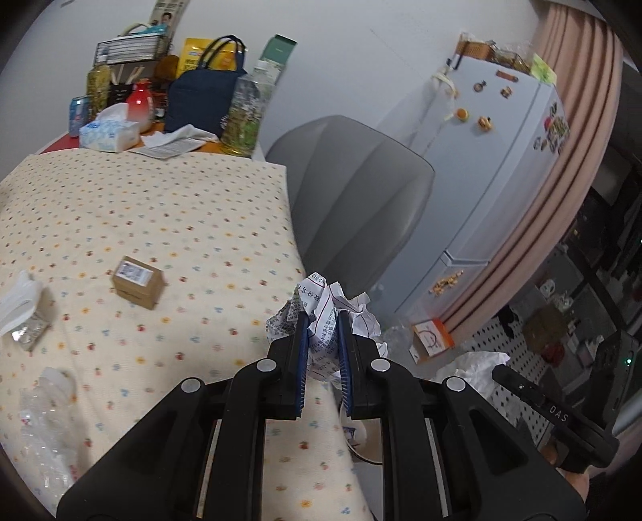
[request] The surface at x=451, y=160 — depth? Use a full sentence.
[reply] The distance between the lens and the surface at x=451, y=160 is 34.0 inches.
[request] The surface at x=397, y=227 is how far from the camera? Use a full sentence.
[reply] From the lens, the surface at x=397, y=227 is about 19.2 inches away.
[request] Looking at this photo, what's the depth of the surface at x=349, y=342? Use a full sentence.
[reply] The camera's distance to the surface at x=349, y=342 comes out to 3.5 inches.
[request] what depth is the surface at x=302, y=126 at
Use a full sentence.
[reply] In this image, the depth of the surface at x=302, y=126 is roughly 25.4 inches.
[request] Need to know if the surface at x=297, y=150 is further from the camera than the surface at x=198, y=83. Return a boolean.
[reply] True
